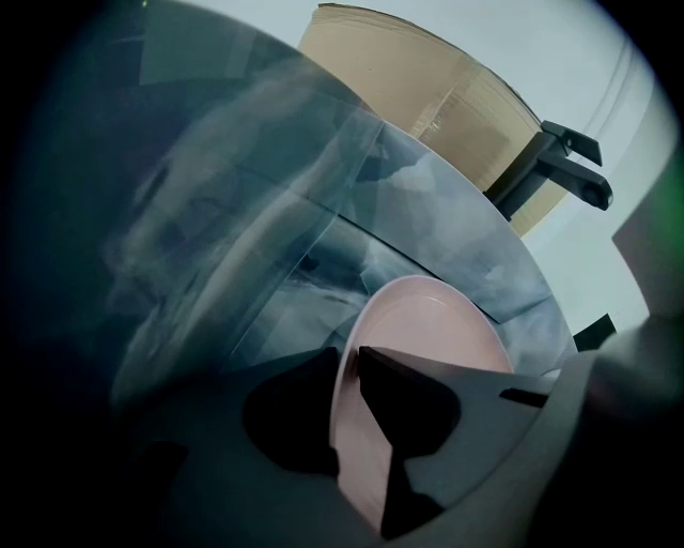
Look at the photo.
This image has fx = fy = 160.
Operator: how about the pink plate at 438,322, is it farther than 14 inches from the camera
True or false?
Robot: False
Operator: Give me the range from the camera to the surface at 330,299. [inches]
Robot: 5.2 inches
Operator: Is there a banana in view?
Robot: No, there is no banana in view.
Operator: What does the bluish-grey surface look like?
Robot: It is glossy, with cloudy, streaky pale and dark patches and some straight lines across it.
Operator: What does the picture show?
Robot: A gripper with dark fingers holds a pink plate in front of a shiny, bluish-grey surface, with a brown cardboard box and a black clamp-like object behind.
